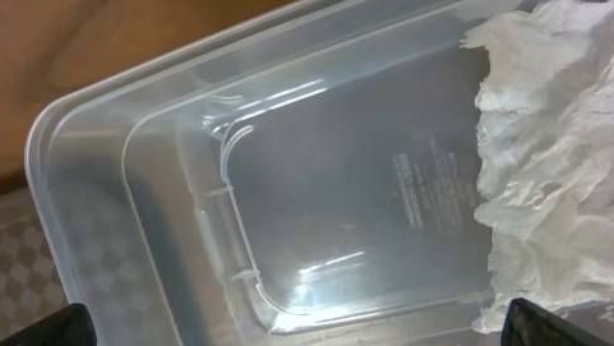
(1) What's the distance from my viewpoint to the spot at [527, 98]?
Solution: Depth: 16.2 cm.
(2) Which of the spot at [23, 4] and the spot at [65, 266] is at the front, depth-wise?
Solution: That's the spot at [65, 266].
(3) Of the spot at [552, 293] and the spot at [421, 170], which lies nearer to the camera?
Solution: The spot at [552, 293] is closer to the camera.
